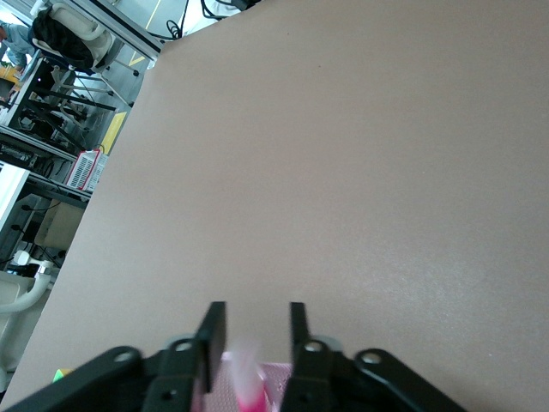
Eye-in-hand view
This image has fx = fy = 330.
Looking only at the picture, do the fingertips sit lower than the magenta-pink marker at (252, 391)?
No.

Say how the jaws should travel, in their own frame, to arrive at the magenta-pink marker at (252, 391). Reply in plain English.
To get to the magenta-pink marker at (252, 391): 0.9 centimetres to the left, 8.5 centimetres down and 8.2 centimetres forward.

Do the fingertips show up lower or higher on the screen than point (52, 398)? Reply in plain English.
The fingertips are higher in the 2D image.

